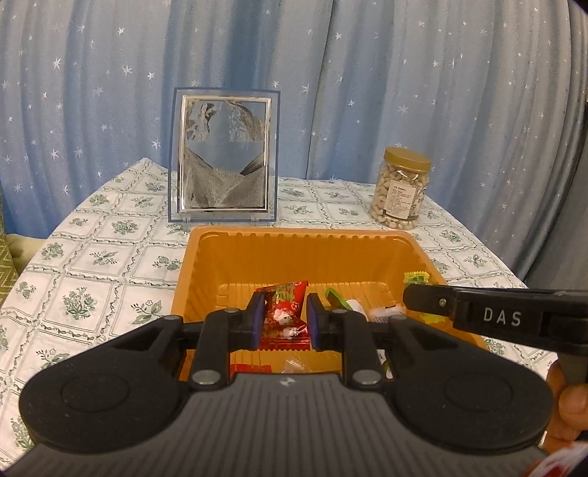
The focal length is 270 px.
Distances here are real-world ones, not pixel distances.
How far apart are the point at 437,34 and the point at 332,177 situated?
0.528m

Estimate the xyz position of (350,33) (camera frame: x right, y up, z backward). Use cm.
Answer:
(15.4, 48.3, -52.8)

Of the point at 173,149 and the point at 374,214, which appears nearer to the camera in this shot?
the point at 173,149

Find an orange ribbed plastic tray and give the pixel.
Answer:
(305, 254)

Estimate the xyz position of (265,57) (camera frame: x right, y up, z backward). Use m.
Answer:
(-0.050, 0.411, -0.549)

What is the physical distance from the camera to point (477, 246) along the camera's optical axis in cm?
46.0

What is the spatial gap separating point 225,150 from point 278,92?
13.3 cm

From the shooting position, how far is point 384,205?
1.613 ft

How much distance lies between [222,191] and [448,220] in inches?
19.42

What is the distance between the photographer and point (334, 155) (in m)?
0.727

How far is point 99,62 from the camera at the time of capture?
0.473 metres

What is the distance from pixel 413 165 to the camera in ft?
1.446

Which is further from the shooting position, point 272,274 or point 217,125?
point 217,125

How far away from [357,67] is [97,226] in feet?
2.280

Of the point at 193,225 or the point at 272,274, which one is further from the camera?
the point at 193,225

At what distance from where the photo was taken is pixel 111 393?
0.151 ft

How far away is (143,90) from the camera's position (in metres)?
0.541

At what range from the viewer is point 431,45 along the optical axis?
0.533m
